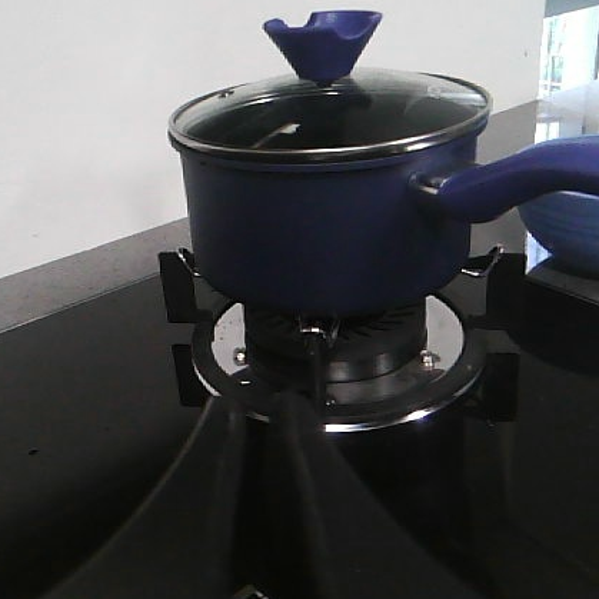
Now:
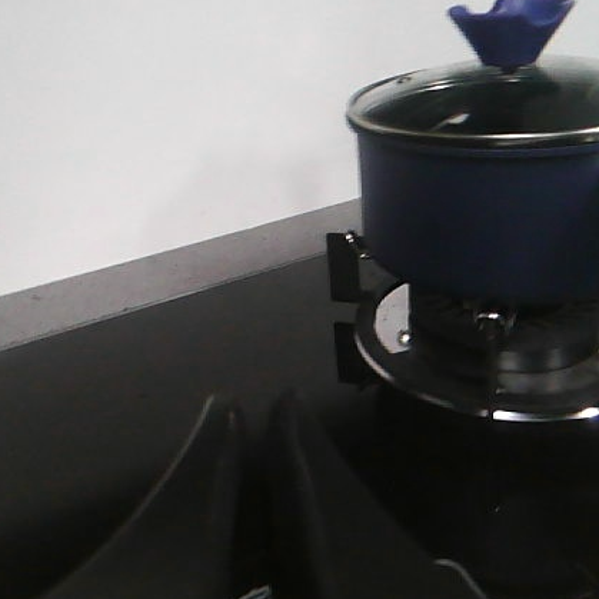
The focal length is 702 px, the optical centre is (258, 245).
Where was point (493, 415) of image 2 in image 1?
[326, 428]
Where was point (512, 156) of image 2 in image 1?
[325, 170]
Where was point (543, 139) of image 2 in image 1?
[354, 152]
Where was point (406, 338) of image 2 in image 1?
[241, 356]
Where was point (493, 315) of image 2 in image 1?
[315, 329]
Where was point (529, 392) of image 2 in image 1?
[359, 401]
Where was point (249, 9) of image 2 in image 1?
[71, 21]
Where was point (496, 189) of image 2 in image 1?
[313, 203]
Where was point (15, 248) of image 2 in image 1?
out of view
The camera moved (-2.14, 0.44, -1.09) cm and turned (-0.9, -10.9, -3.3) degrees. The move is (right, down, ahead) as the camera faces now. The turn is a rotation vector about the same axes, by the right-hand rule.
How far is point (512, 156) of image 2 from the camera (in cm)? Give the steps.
Same point in image 1: (325, 170)
Lens distortion: small
With the camera's turn undone = (325, 170) rotated by (0.9, 10.9, 3.3) degrees = (469, 164)
Parallax in x = 469 - 512 = -43 px
Pixels from centre = 469 - 258 = 211 px
Depth = (focal length × move right - pixels from centre × move ahead) / parallax = (702 × (-2.14) - 211 × (-1.09)) / (-43) = (-1502.28 - (-229.99)) / (-43) = -1272.29 / (-43) = 29.6 cm
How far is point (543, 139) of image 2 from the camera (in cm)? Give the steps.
Same point in image 1: (354, 152)
Lens distortion: small
With the camera's turn undone = (354, 152) rotated by (0.9, 10.9, 3.3) degrees = (502, 146)
Parallax in x = 502 - 543 = -41 px
Pixels from centre = 502 - 258 = 244 px
Depth = (focal length × move right - pixels from centre × move ahead) / parallax = (702 × (-2.14) - 244 × (-1.09)) / (-41) = (-1502.28 - (-265.96)) / (-41) = -1236.32 / (-41) = 30.2 cm
